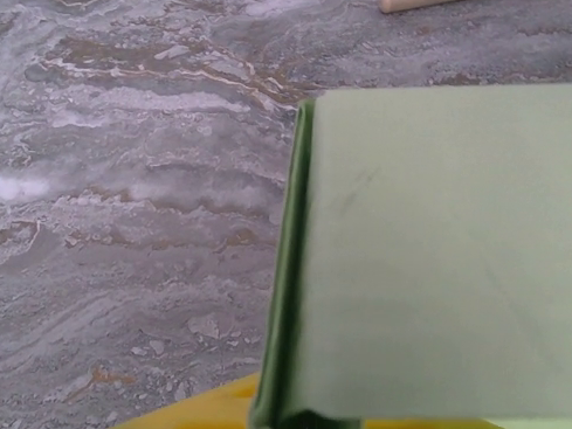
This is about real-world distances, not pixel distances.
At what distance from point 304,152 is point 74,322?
12.9 centimetres

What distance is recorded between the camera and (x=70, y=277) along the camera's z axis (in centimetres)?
16.1

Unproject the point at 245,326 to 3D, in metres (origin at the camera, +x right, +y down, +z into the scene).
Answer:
(-0.013, 0.036, 0.146)

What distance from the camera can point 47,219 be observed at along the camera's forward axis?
6.91 inches

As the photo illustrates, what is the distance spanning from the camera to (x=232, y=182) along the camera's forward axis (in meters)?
0.179

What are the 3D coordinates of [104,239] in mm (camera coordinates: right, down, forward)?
(-66, 9, 169)

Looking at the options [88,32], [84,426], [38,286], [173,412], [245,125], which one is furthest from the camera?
[88,32]

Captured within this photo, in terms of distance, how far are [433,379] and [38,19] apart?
0.287 meters

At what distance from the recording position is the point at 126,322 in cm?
15.0

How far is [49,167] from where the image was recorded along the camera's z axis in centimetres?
19.0

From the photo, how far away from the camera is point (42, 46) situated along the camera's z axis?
238mm

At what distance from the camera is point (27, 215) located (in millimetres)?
177

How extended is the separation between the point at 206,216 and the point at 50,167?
0.073m

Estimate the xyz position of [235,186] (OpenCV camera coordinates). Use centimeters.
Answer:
(-1.9, -1.1, 17.8)

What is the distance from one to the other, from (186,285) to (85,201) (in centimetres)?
5.7

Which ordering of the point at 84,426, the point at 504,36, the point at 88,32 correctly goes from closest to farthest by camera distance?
1. the point at 84,426
2. the point at 504,36
3. the point at 88,32

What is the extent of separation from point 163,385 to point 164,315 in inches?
0.89

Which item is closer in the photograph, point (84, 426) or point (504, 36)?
point (84, 426)

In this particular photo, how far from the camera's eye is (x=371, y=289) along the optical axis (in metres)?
0.040

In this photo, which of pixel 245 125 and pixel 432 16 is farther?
pixel 432 16

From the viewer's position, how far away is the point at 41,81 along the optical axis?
0.728 ft

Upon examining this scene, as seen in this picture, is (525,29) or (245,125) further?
(525,29)

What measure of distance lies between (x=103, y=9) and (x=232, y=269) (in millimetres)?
180
